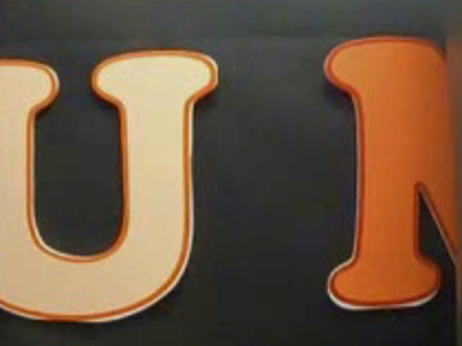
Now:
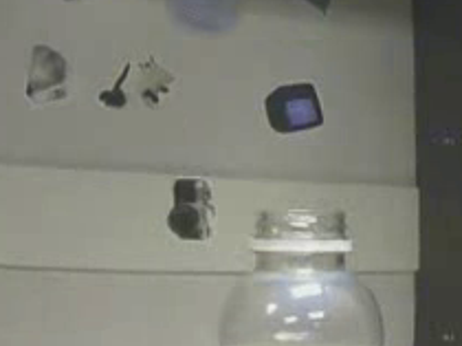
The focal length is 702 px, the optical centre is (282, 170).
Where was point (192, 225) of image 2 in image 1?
out of view
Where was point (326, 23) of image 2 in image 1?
out of view
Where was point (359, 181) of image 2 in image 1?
out of view
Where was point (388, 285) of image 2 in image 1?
out of view
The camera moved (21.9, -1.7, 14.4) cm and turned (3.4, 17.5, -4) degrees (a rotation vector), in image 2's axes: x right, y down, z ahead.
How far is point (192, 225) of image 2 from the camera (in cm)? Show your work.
Same point in image 1: out of view, so can't triangulate
Depth by eye: about 48.6 cm
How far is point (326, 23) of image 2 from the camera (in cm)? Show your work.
Same point in image 1: out of view, so can't triangulate
Depth by eye: about 55.9 cm
